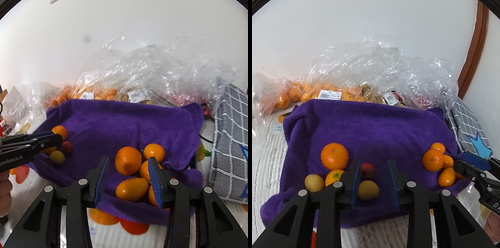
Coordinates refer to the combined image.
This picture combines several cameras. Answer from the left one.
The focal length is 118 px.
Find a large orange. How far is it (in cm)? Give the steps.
Location: (128, 160)
Edges: (124, 175), (131, 147)
Apparent span = √((131 - 124)² + (175 - 147)²) = 29 px
Real span ≈ 4.1 cm
Depth = focal length × real span / apparent span = 118 × 4.1 / 29 = 16.7 cm
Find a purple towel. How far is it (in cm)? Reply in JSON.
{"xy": [122, 124], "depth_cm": 25.9}
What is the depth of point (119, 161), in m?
0.157
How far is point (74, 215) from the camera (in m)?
0.045
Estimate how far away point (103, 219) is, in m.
0.120
